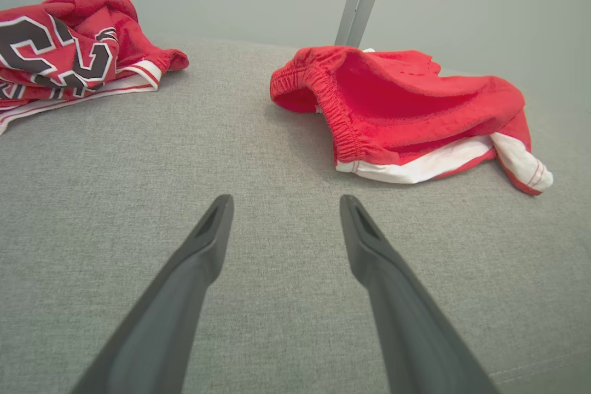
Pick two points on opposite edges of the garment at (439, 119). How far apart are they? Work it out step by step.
True size ≈ 25.6 cm
Opposite edges: (280, 106), (527, 127)
Apparent size = √((527 - 280)² + (127 - 106)²) = 248 px
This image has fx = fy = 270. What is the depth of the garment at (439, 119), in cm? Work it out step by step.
Depth = focal length × true size / apparent size = 270 × 25.6 / 248 = 27.9 cm
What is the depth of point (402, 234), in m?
0.21
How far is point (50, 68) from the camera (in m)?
0.21
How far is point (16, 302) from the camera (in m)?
0.14
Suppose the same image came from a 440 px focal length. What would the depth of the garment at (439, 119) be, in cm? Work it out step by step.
Depth = focal length × true size / apparent size = 440 × 25.6 / 248 = 45.4 cm
